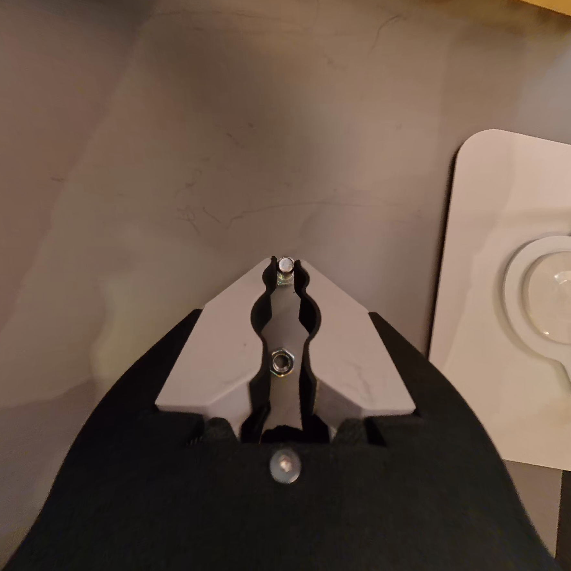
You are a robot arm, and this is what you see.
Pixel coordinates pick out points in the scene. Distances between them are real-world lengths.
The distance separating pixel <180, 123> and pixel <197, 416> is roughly 0.20 m.
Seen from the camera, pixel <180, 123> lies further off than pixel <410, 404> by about 0.12 m.
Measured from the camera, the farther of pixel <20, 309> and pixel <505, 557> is pixel <20, 309>.
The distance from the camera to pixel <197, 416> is 0.06 m.
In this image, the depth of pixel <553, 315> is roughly 0.17 m.
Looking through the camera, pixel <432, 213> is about 0.19 m away.
